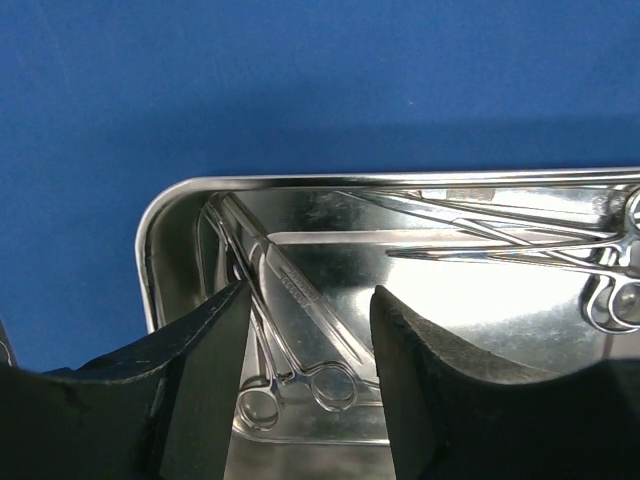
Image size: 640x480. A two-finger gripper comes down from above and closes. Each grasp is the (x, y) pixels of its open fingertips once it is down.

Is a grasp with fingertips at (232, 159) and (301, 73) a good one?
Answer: No

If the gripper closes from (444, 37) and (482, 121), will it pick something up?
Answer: No

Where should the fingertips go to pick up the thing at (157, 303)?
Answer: [[299, 138], [330, 216]]

